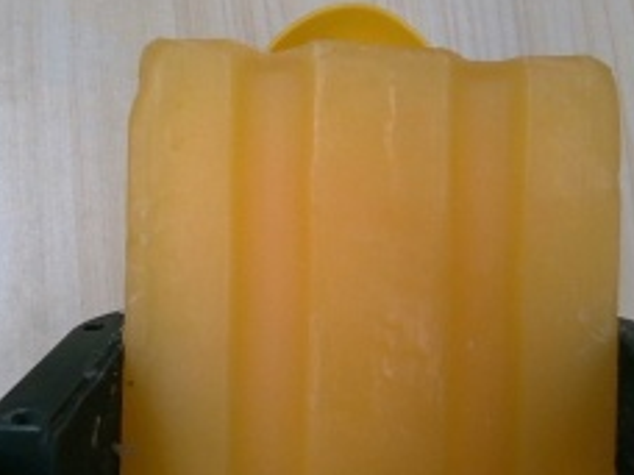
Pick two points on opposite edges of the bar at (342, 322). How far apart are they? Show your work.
Physical size ≈ 6.7 cm
Endpoints: (126, 322), (615, 322)
Size in the image = 615 − 126 = 489 px
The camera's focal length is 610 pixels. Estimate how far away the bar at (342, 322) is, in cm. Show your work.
Distance from the camera = focal length × physical size ÷ size in the image = 610 × 6.7 ÷ 489 = 8.4 cm
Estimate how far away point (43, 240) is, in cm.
20.5
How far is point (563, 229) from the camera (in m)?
0.081
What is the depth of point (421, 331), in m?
0.080
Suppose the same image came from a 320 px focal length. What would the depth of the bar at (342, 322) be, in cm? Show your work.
Distance from the camera = focal length × physical size ÷ size in the image = 320 × 6.7 ÷ 489 = 4.4 cm
